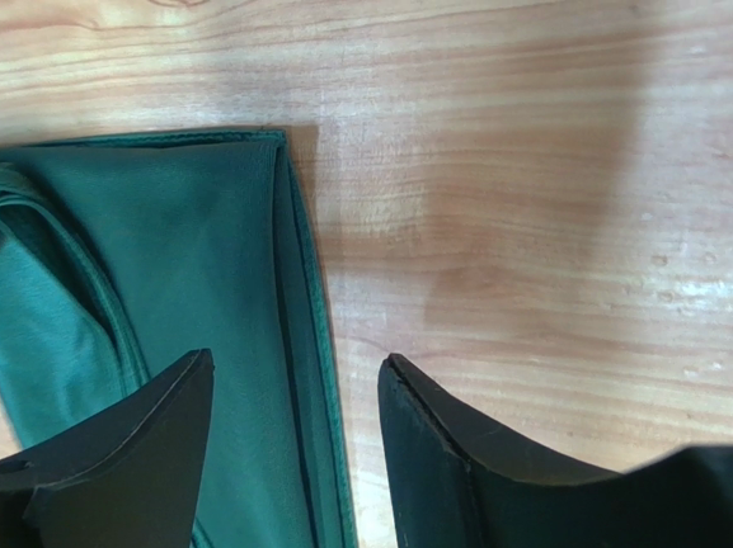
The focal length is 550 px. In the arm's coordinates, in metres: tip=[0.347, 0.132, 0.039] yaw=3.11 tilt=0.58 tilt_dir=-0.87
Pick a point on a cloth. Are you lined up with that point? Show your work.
Cloth: pixel (118, 253)
Where the gripper would land: (330, 318)
Error right in the picture ≈ -0.079 m
Error up in the picture ≈ 0.011 m
Picture right, in the arm's axes = (cos(yaw), sin(yaw)) = (cos(3.11), sin(3.11)) = (-1.000, 0.032)
Picture up, in the arm's axes = (-sin(yaw), cos(yaw)) = (-0.032, -1.000)
Move = error right × picture right + error up × picture up = -0.079 × (-1.000, 0.032) + 0.011 × (-0.032, -1.000) = (0.079, -0.014) m
Goal = tip + move = (0.347, 0.132) + (0.079, -0.014) = (0.426, 0.118) m
Length of the move = √(0.079² + (-0.014)²) = 0.080 m
Lined up (within 0.02 m)? 0.080 ≥ 0.02, so no
